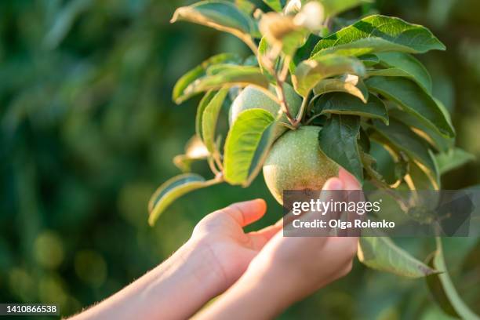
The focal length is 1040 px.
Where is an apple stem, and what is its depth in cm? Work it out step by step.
Pixel: (302, 110)
Edges: (295, 126), (310, 90)
Size in pixels = √((310 - 295)² + (126 - 90)²) = 39 px
Physical size ≈ 2.6 cm
Depth = focal length × physical size / size in pixels = 1040 × 2.6 / 39 = 69.3 cm
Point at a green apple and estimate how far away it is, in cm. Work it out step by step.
Pixel: (297, 163)
Edges: (267, 187), (321, 129)
Size in pixels = √((321 - 267)² + (187 - 129)²) = 79 px
Physical size ≈ 5.2 cm
Depth = focal length × physical size / size in pixels = 1040 × 5.2 / 79 = 68.5 cm
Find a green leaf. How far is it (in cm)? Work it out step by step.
Pixel: (379, 38)
Edges: (318, 43), (434, 35)
Size in pixels = √((434 - 318)² + (43 - 35)²) = 116 px
Physical size ≈ 7.6 cm
Depth = focal length × physical size / size in pixels = 1040 × 7.6 / 116 = 68.1 cm
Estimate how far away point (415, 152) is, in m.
0.743
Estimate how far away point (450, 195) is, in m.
0.783
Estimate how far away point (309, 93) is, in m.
0.688
